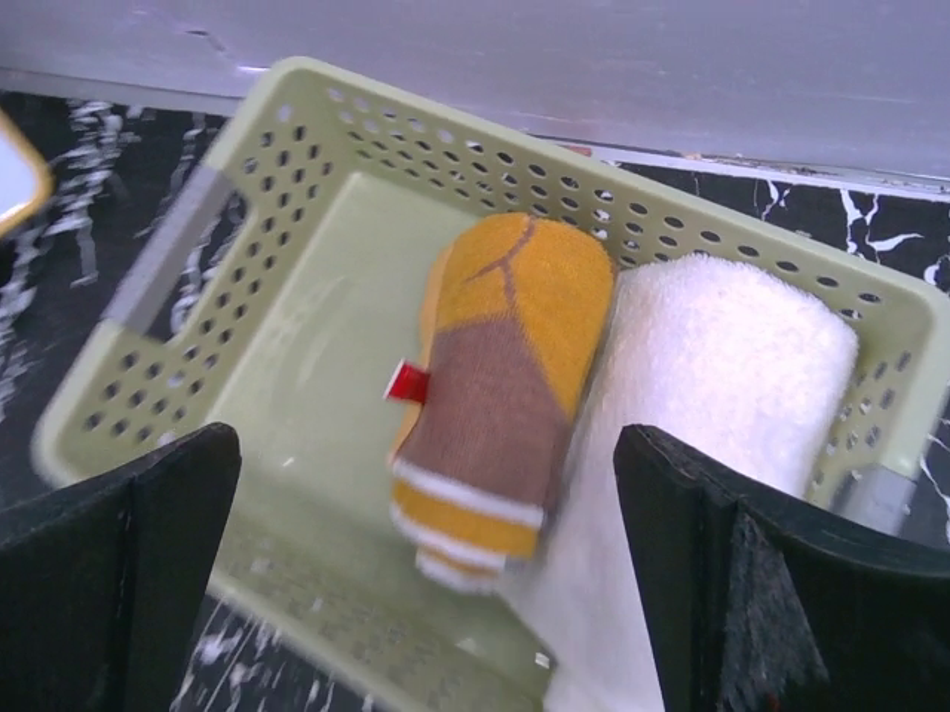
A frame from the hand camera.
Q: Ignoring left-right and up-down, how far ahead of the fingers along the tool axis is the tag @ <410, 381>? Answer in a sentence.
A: To be level with the tag @ <410, 381>, the gripper must still advance 77 mm.
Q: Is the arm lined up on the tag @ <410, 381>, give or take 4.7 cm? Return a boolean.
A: false
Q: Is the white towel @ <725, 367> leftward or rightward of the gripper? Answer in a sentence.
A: In the photo, the white towel @ <725, 367> is found to the right of the gripper.
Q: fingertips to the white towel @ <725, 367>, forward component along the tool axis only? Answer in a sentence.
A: Measured along the approach axis, the fingertips are short of the white towel @ <725, 367> by 68 mm.
